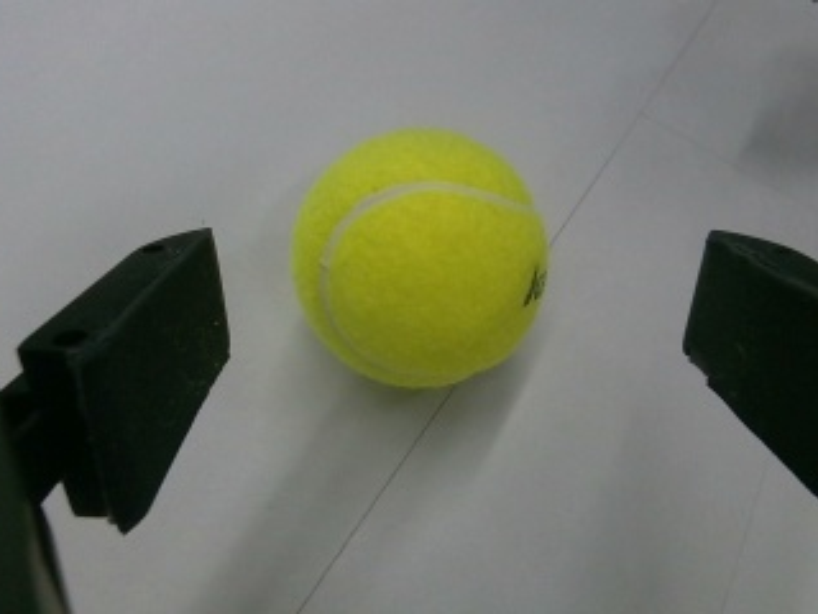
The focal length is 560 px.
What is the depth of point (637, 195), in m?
0.219
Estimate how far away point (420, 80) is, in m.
0.231
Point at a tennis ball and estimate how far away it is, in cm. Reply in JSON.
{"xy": [420, 234], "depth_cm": 11.7}
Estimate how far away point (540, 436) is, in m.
0.164
